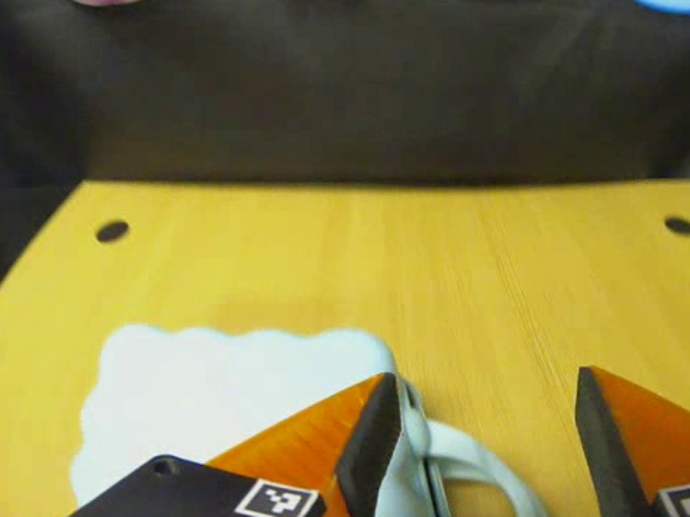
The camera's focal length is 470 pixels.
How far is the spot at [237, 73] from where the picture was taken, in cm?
About 56 cm.
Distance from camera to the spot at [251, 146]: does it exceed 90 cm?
No.
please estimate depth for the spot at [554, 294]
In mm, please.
About 494 mm.
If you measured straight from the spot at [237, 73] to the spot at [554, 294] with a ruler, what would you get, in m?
About 0.51 m.
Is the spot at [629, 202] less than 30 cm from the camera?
No.
